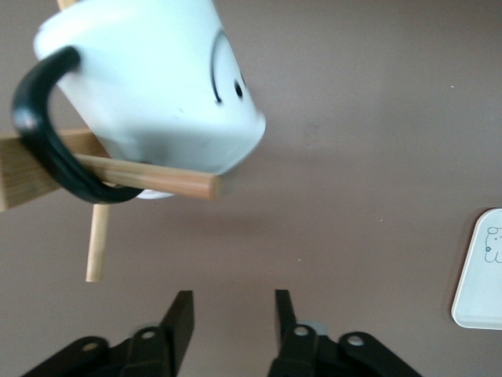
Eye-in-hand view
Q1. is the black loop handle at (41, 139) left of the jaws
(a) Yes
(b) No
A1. a

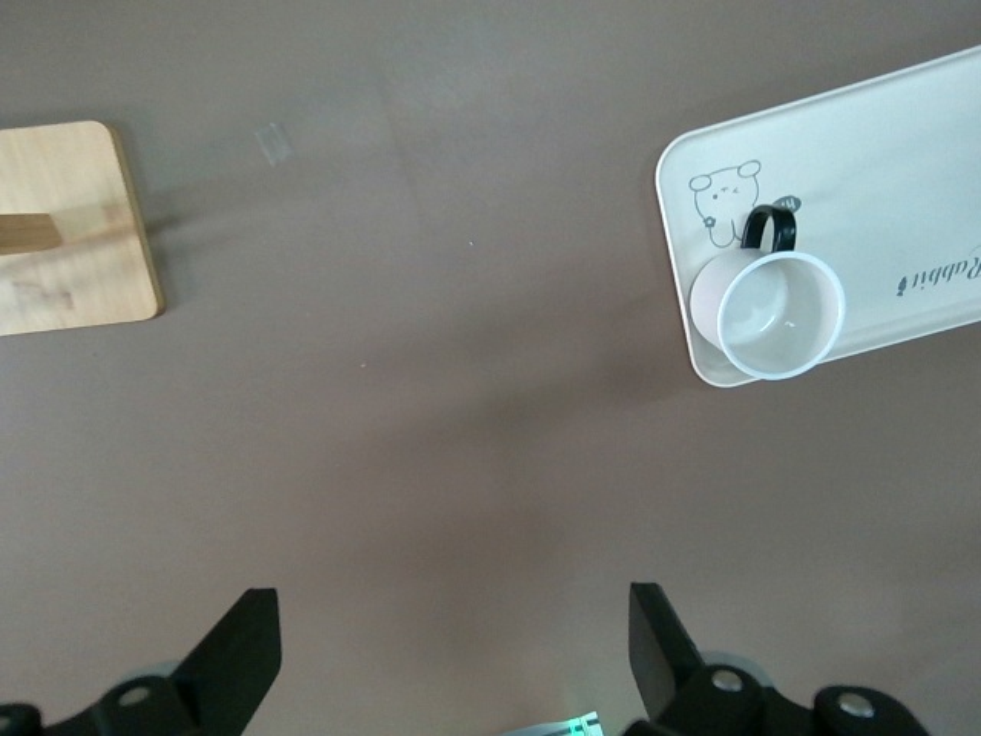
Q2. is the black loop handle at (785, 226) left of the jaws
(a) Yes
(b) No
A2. b

